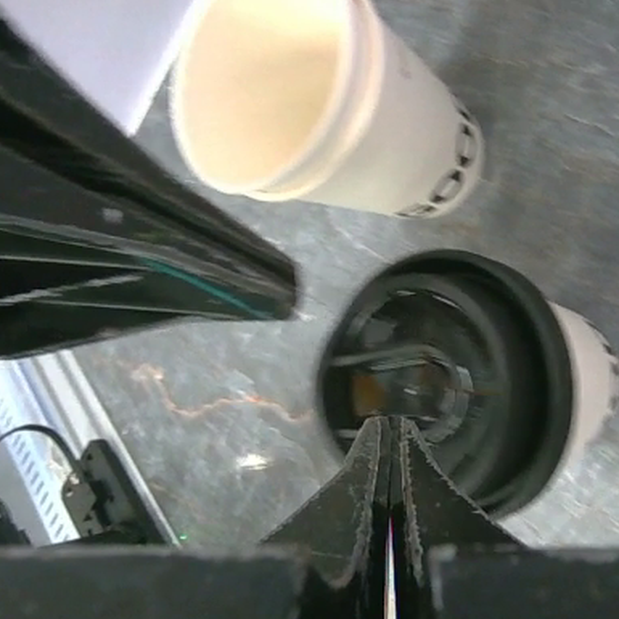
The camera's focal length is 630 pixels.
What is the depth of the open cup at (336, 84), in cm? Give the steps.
Actual size ~ 11.9 cm
Opposite edges: (174, 65), (457, 99)
Size in the image = sqrt((457 - 174)**2 + (99 - 65)**2) = 285 px
Distance = focal length * actual size / size in the image = 630 * 11.9 / 285 = 26.3 cm
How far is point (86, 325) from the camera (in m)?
0.16
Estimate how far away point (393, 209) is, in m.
0.29
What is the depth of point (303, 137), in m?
0.29
